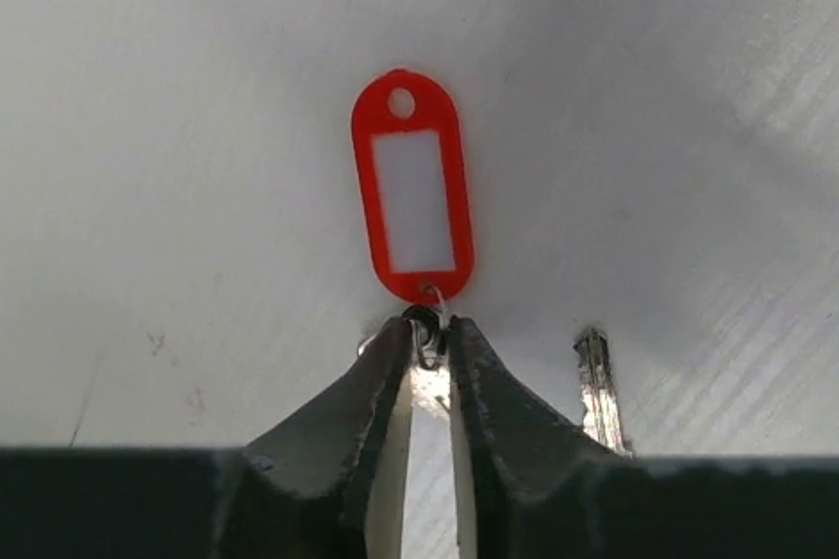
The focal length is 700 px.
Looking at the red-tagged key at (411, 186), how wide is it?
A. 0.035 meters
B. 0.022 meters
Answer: B. 0.022 meters
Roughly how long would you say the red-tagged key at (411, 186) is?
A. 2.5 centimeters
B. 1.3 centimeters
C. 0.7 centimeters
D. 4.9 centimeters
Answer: D. 4.9 centimeters
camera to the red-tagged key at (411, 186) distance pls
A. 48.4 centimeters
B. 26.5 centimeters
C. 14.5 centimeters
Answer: C. 14.5 centimeters
